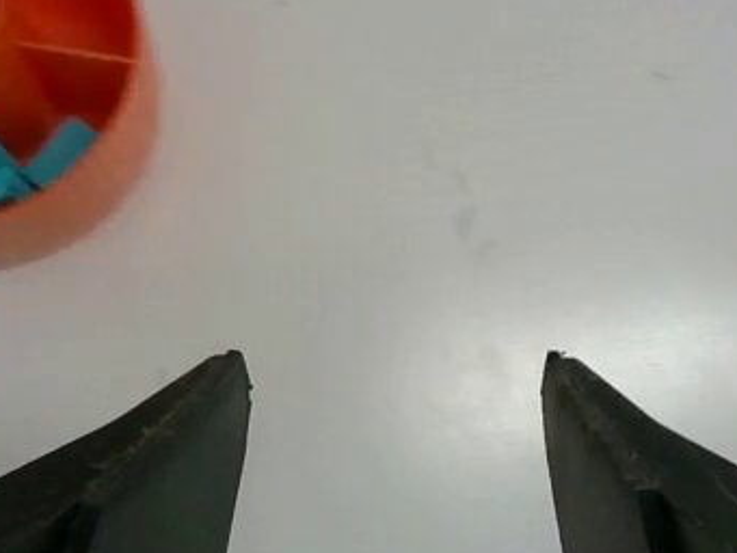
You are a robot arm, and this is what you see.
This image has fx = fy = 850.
lens-to-pixel (431,273) distance (centimetres): 41.8
pixel (487,184) distance from lens (centimetres): 42.9
pixel (212,100) z-depth (centimetres): 42.1
sensor-to-pixel (104,400) distance (centimetres): 39.1
pixel (344,72) observed depth (centimetres): 43.1
pixel (634,357) camera depth (centimetres): 42.1
